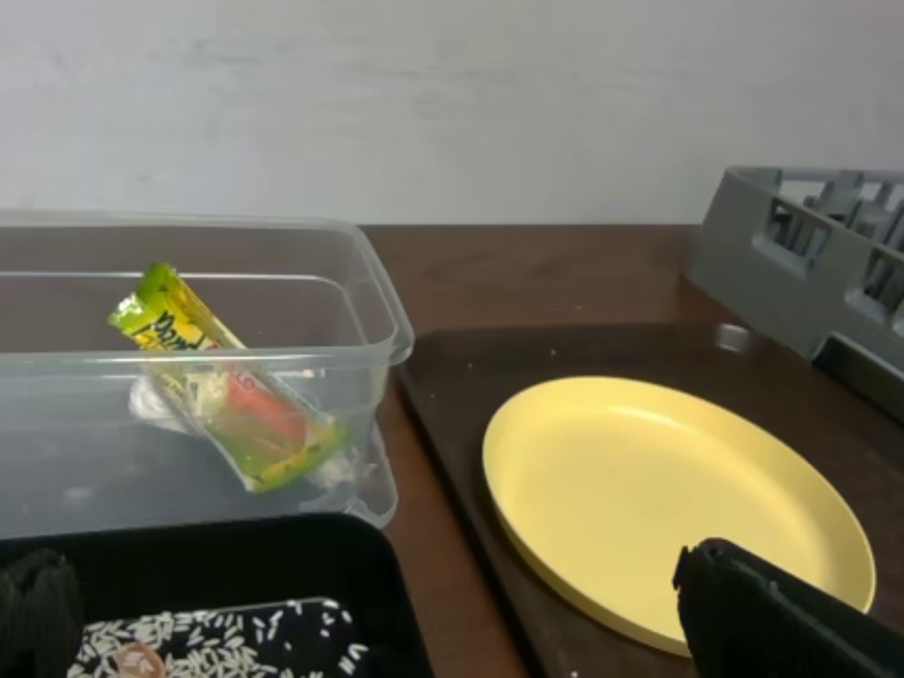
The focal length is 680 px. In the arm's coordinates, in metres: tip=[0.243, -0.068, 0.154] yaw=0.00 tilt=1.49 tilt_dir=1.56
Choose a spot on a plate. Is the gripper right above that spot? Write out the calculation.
Plate: pixel (632, 473)
Spot straight below the gripper: below the picture
Error right in the picture ≈ 0.164 m
Error up in the picture ≈ 0.214 m
Picture right, in the arm's axes = (cos(yaw), sin(yaw)) = (cos(0.00), sin(0.00)) = (1.000, 0.000)
Picture up, in the arm's axes = (-sin(yaw), cos(yaw)) = (0.000, 1.000)
Move = error right × picture right + error up × picture up = 0.164 × (1.000, 0.000) + 0.214 × (0.000, 1.000) = (0.164, 0.214) m
Target = tip + move = (0.243, -0.068) + (0.164, 0.214) = (0.407, 0.146) m
Length of the move = √(0.164² + 0.214²) = 0.270 m
Lined up (within 0.02 m)? 0.270 ≥ 0.02, so no
